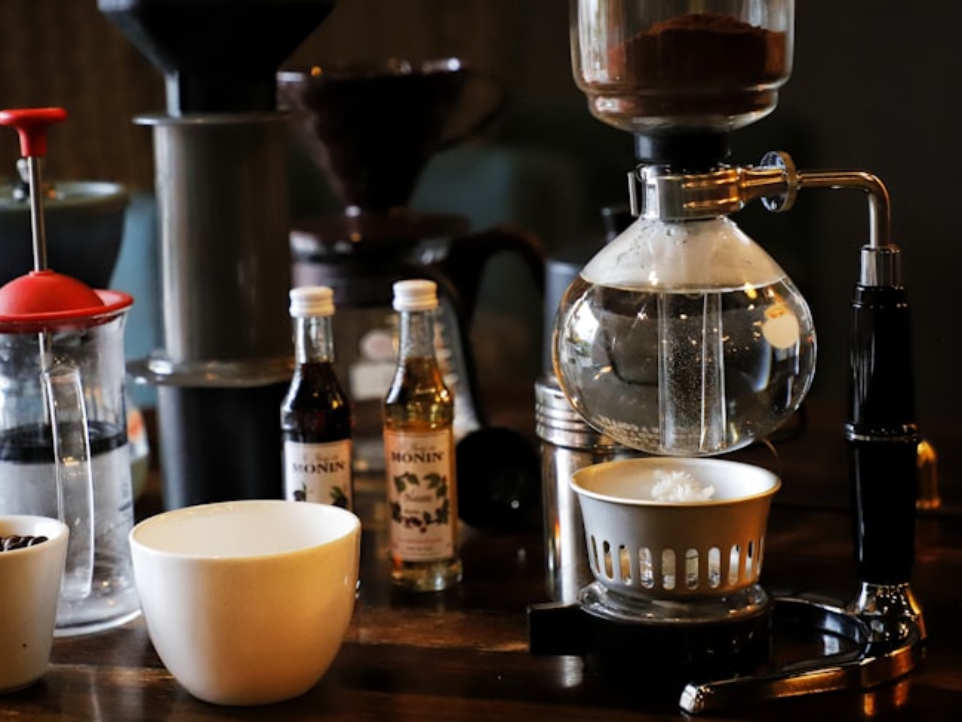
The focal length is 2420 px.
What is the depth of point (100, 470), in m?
1.028
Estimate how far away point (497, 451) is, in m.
1.122
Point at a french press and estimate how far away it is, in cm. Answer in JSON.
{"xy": [55, 411], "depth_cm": 100.0}
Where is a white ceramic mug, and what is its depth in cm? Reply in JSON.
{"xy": [246, 595], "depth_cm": 90.4}
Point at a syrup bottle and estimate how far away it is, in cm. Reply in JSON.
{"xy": [420, 451], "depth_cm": 103.6}
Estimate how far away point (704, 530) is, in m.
0.920
